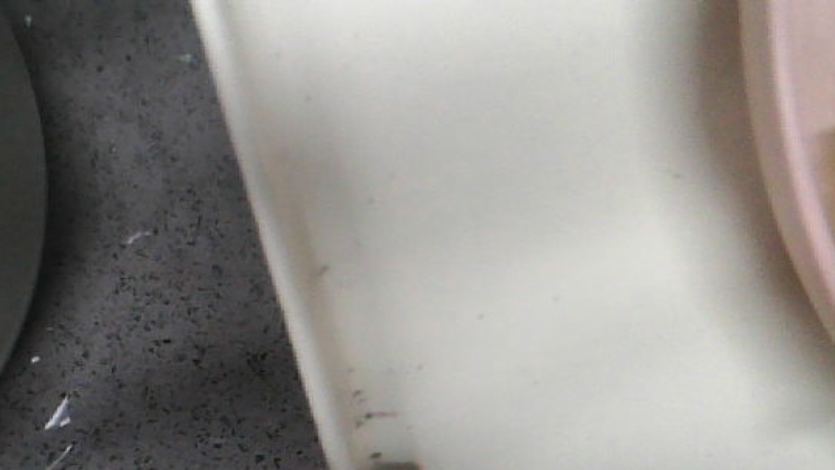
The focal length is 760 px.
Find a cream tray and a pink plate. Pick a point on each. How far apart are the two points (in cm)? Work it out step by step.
Cream tray: at (553, 311), depth: about 12.4 cm
Pink plate: at (817, 233), depth: about 11.6 cm
Gap in the image plane: about 3.9 cm
Depth gap = 12.4 - 11.6 = 0.8 cm
Straight-line distance = sqrt(gap in the image plane^2 + depth gap^2) = sqrt(3.9^2 + 0.8^2) = 4.0 cm
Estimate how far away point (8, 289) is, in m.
0.237
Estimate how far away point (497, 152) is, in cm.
11.8
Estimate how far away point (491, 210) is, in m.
0.120
